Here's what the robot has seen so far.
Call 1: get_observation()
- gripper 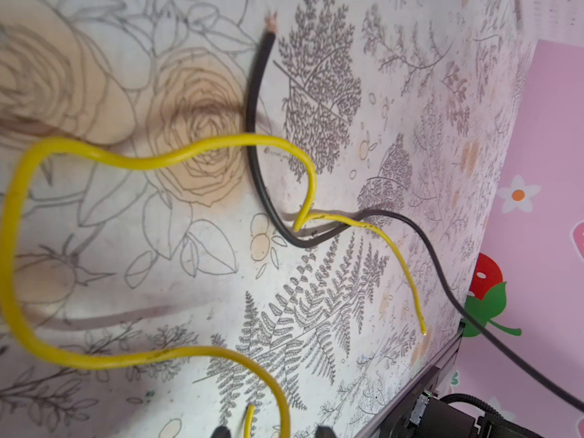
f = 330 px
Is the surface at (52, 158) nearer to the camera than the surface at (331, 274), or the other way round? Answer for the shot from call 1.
I'd say the surface at (52, 158).

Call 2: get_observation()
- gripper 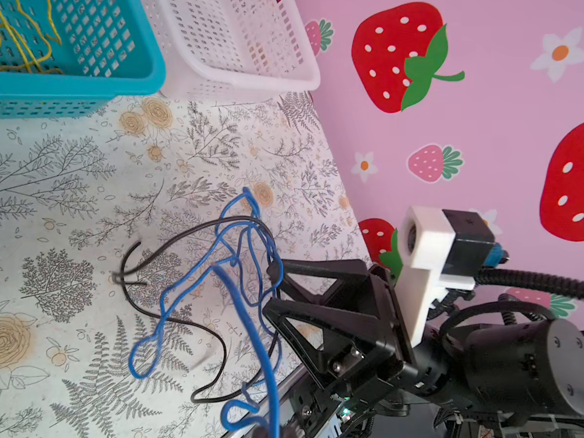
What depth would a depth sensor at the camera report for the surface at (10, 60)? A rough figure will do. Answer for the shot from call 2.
Roughly 31 centimeters from the viewpoint.

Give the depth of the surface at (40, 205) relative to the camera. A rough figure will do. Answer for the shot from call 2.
The depth is 30 centimeters.

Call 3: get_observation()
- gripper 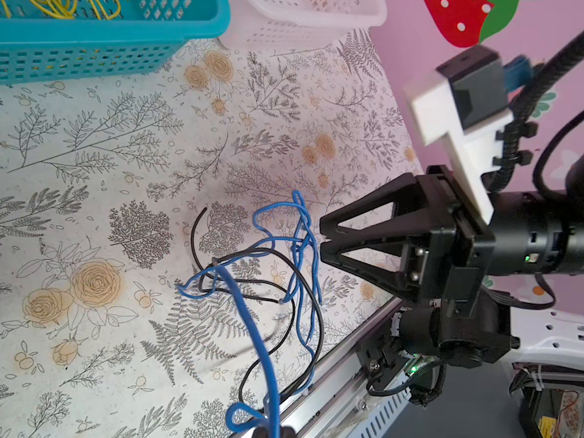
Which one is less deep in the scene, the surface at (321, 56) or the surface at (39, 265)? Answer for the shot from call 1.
The surface at (39, 265) is in front.

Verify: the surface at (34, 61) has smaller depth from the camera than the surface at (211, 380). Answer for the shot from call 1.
yes

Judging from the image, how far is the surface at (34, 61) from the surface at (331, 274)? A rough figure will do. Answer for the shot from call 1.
Looks like 14 centimeters.

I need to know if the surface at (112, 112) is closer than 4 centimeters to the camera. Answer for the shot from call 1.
no

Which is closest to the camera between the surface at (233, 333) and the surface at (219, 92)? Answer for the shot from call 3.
It's the surface at (233, 333).

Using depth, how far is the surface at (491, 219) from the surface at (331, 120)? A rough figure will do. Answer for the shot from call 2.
About 37 centimeters.

